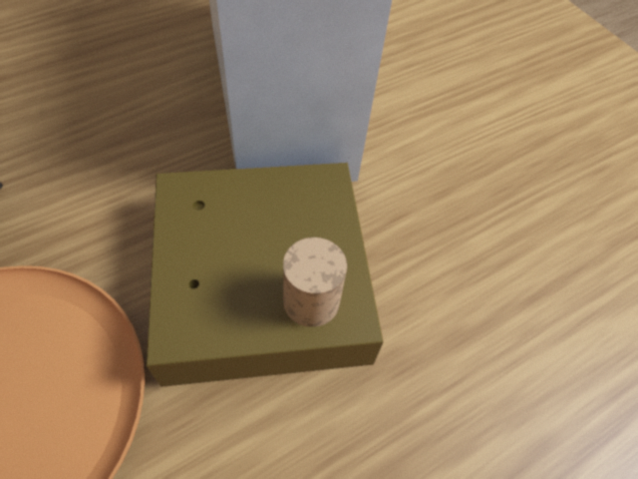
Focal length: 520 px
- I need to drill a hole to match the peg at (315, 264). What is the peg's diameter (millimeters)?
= 27
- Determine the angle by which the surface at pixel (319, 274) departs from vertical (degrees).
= 90
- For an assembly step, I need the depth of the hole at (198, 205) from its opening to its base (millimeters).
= 3
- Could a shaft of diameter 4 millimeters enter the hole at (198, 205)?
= Yes
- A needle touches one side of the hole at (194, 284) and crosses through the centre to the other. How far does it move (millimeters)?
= 5
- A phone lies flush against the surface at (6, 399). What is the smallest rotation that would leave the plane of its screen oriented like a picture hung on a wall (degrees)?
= 90
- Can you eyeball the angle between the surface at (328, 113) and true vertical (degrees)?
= 0
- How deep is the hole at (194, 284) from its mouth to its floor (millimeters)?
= 9
